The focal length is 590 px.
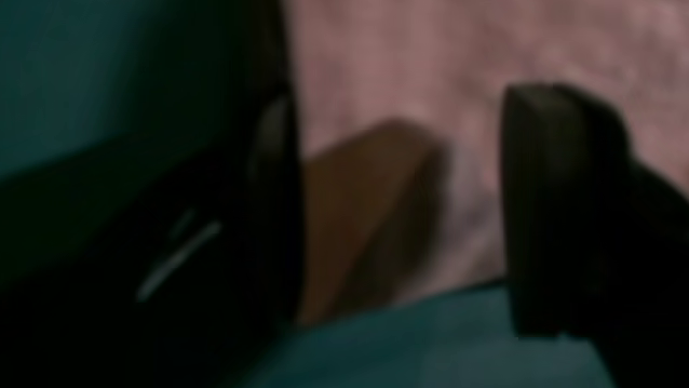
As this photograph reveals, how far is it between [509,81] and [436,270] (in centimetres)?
4.6

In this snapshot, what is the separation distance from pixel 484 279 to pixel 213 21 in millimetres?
80

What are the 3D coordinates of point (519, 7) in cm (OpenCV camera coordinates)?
(4.0, -4.3, 12.8)

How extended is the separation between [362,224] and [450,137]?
27 mm

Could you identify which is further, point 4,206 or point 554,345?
point 554,345

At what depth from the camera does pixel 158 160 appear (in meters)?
0.113

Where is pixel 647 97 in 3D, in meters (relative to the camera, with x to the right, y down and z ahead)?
(0.078, -0.025, 0.142)

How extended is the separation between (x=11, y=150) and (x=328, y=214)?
0.181ft

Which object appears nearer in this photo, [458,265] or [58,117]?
[58,117]

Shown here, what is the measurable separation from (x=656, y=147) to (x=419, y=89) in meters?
0.070

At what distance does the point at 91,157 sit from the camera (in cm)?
11.0

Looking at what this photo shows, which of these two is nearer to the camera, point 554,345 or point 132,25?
point 132,25

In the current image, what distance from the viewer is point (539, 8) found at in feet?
0.426

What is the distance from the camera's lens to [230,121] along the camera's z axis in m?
0.115

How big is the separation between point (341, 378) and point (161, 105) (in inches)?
2.60

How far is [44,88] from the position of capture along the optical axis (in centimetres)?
10.6

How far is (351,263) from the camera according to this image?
0.404 ft

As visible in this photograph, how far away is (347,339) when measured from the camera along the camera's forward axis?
0.415 ft

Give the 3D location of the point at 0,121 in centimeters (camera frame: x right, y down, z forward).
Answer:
(-5.6, -1.2, 10.5)

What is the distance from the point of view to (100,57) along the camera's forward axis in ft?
0.355

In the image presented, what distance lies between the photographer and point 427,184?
4.95 inches
